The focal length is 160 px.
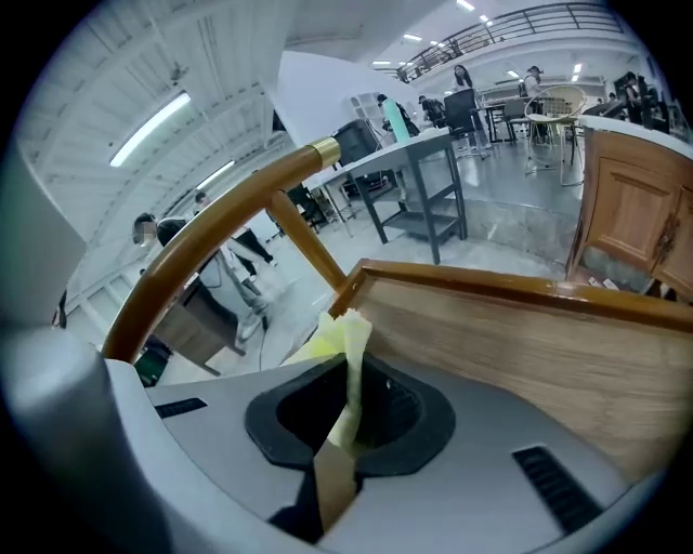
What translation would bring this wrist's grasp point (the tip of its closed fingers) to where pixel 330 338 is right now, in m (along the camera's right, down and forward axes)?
(-0.010, -0.009, 0.003)

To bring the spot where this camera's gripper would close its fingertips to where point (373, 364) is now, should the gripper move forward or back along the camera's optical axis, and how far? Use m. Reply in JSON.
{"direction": "back", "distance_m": 0.019}

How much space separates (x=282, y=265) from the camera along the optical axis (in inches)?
98.24

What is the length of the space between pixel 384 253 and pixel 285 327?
1.09m

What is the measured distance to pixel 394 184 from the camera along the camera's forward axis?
1.37m

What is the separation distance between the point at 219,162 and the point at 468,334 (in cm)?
542.8

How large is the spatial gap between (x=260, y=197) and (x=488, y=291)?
174 millimetres

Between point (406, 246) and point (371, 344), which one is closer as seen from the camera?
point (371, 344)

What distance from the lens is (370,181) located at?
220.2cm

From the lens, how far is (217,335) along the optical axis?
3.503 feet

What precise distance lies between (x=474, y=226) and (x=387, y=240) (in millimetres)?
786

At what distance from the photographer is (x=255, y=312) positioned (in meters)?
1.58

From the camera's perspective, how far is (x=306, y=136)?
195.4 centimetres

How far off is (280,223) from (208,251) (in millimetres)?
60

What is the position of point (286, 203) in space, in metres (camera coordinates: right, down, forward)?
(-0.055, -0.058, 0.121)

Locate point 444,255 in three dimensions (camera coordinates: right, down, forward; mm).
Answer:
(645, -145, 1086)

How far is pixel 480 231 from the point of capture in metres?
0.98

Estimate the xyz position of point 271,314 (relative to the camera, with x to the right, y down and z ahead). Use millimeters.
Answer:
(-875, 404, 1589)

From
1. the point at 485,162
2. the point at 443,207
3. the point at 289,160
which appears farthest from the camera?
the point at 485,162

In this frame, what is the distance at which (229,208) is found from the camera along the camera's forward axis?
9.2cm

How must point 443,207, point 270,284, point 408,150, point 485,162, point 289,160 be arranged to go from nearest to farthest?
1. point 289,160
2. point 408,150
3. point 443,207
4. point 485,162
5. point 270,284

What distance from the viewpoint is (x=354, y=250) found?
176.0 centimetres

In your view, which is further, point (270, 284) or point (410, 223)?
point (270, 284)

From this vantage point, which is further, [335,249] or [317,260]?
[335,249]

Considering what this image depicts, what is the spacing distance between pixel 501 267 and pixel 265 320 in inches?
79.23

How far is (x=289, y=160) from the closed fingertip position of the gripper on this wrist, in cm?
15.6

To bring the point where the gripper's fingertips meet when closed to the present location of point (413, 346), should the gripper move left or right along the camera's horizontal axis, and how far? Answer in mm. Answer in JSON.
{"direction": "right", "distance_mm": 46}
